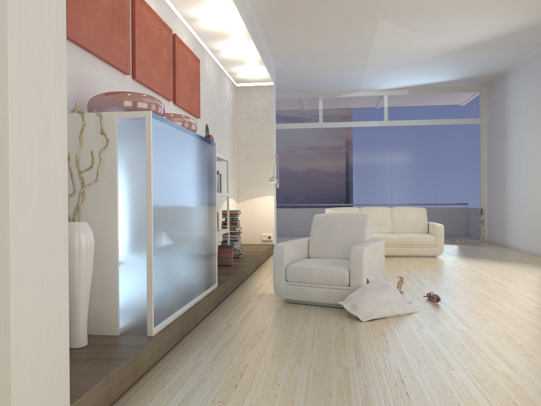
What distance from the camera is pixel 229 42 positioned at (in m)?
6.61

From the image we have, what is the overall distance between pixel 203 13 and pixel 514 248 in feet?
24.3

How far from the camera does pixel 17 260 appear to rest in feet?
5.27

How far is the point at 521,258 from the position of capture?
25.5 ft

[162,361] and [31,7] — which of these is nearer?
[31,7]

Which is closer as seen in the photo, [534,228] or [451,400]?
[451,400]

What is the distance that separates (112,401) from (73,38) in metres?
2.35

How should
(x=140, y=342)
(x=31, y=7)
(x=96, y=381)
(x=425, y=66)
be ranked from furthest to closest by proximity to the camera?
1. (x=425, y=66)
2. (x=140, y=342)
3. (x=96, y=381)
4. (x=31, y=7)

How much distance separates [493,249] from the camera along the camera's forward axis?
927cm

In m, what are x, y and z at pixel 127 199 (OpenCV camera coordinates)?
(-0.89, -0.02, 2.92)

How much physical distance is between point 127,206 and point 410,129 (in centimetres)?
936

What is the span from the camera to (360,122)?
36.8 feet

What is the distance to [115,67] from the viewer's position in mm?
3877

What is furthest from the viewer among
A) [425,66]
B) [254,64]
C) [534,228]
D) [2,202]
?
[425,66]

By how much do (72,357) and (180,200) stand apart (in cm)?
132

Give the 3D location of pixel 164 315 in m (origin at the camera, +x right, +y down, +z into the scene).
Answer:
(-0.70, 0.74, 3.10)

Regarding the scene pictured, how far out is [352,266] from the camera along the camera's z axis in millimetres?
4237

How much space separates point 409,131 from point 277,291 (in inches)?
303

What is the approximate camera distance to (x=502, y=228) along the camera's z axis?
9.89 m

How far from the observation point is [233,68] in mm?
7945

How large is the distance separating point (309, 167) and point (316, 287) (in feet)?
43.1

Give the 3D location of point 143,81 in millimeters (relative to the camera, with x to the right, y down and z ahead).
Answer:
(-1193, -1139, 4400)

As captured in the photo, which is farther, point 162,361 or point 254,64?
point 254,64
